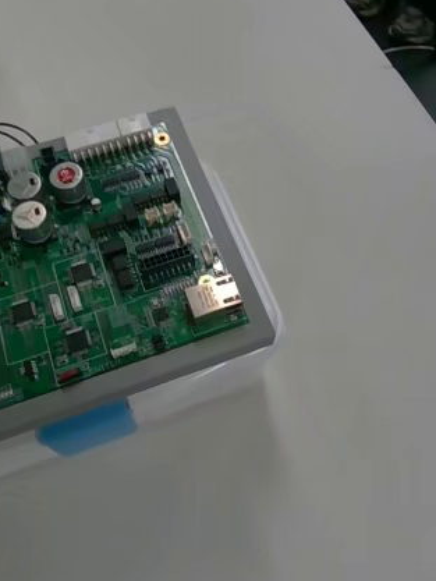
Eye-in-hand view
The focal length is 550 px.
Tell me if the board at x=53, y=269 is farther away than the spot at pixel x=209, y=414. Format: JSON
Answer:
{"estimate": false}
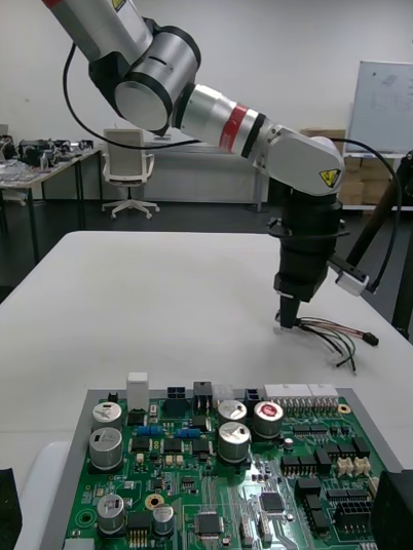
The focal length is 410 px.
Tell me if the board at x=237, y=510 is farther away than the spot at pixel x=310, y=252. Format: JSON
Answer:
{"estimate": false}
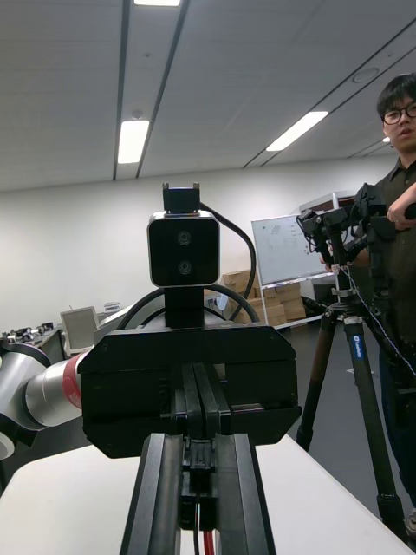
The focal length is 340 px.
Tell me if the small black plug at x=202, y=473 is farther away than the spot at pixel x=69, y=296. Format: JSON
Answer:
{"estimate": false}
